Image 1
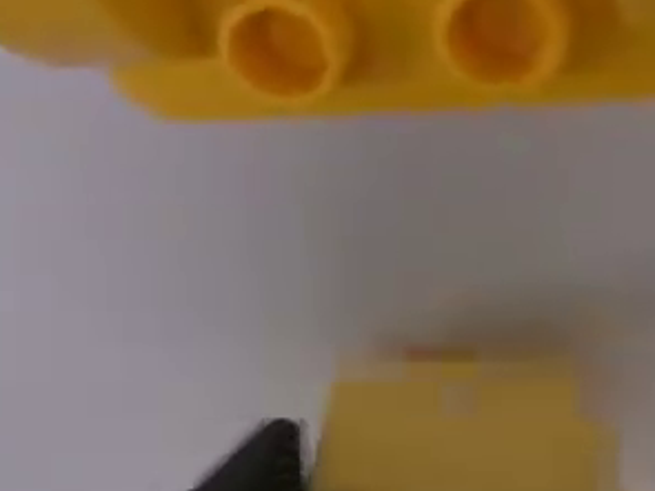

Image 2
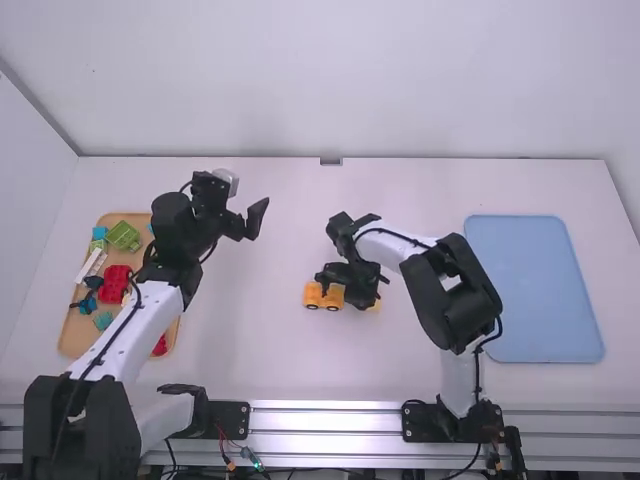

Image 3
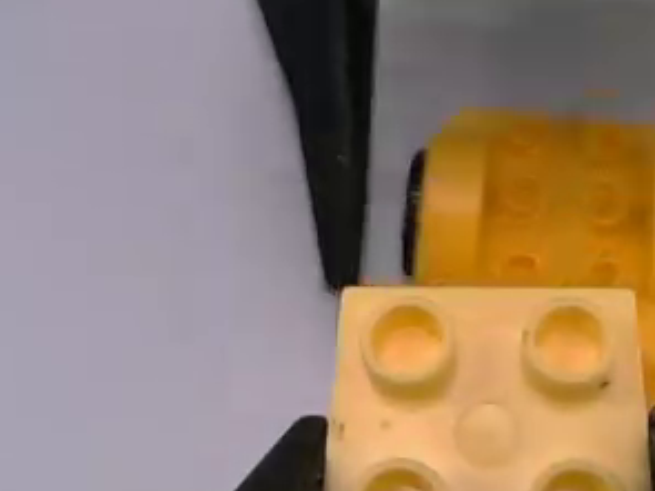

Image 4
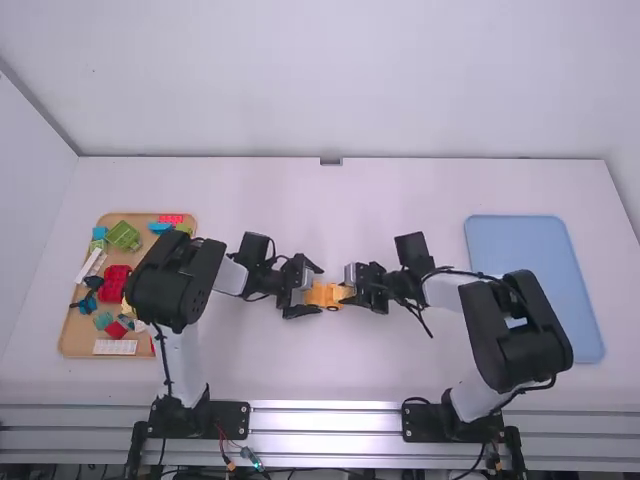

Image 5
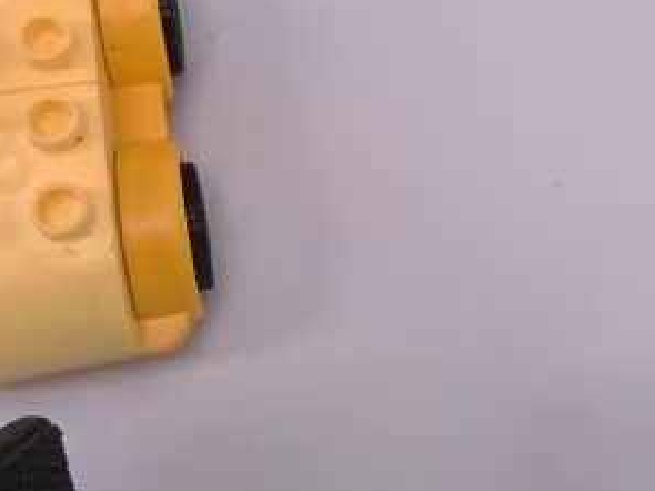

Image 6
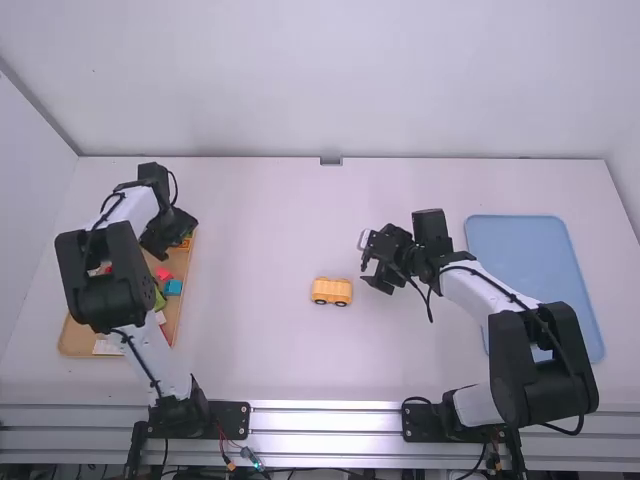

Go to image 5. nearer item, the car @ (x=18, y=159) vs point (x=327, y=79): The car @ (x=18, y=159)
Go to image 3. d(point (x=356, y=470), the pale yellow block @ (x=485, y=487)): 1.3 cm
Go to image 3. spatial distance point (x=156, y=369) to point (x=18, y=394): 2.6 cm
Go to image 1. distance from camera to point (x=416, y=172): 9.2 cm
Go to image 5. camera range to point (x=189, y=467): 19.1 cm
